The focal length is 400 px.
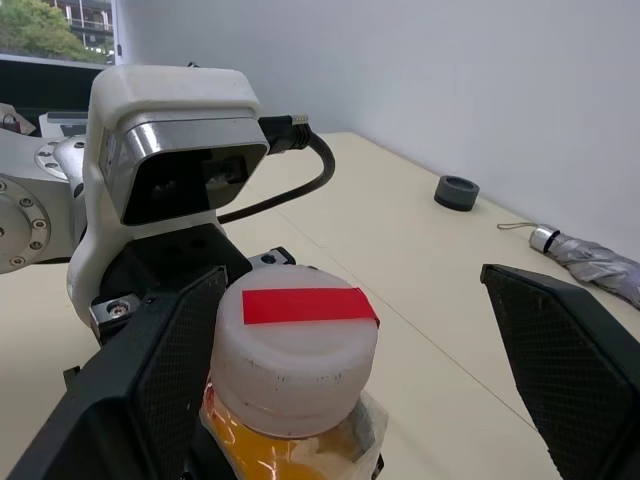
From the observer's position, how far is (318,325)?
0.318 ft

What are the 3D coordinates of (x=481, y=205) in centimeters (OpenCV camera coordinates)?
(28.3, -5.9, 66.7)

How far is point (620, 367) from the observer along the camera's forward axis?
0.197ft

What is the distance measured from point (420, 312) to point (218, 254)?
10.99 inches

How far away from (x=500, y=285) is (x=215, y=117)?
0.303 ft

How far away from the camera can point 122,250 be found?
0.147 m

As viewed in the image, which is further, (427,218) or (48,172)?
(427,218)

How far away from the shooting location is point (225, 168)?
13.1 centimetres

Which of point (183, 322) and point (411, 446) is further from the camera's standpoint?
point (411, 446)

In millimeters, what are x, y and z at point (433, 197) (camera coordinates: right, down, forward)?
(198, -72, 661)

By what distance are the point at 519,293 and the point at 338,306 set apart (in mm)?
43

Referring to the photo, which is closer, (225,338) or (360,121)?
(225,338)

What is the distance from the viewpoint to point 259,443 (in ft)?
0.315

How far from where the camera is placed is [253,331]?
9.2 cm

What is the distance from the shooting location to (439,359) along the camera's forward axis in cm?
33.1

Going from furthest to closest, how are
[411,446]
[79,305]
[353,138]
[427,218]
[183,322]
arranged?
[353,138], [427,218], [411,446], [79,305], [183,322]

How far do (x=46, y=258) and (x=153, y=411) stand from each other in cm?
18.5

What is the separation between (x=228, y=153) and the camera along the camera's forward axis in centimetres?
12.2

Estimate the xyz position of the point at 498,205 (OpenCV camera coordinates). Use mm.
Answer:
(318, -61, 681)

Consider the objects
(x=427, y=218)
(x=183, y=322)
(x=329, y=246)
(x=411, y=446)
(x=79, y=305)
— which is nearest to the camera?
(x=183, y=322)

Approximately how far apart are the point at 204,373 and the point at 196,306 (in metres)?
0.014

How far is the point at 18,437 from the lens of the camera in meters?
0.223
